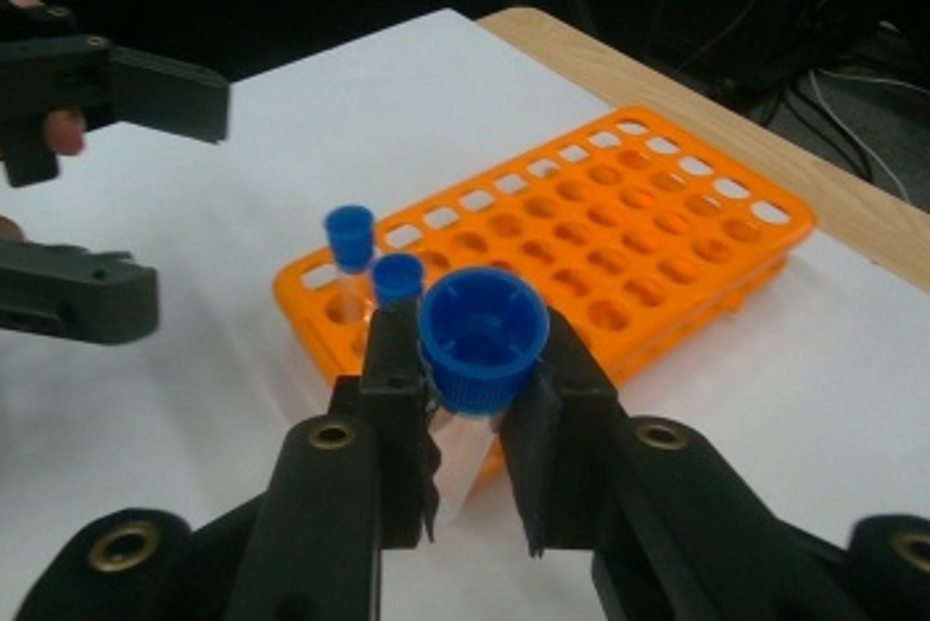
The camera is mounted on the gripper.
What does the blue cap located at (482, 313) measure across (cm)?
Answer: 1.8 cm.
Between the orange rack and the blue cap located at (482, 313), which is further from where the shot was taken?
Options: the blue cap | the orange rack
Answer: the orange rack
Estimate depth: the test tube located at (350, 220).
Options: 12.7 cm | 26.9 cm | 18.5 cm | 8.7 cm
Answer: 18.5 cm
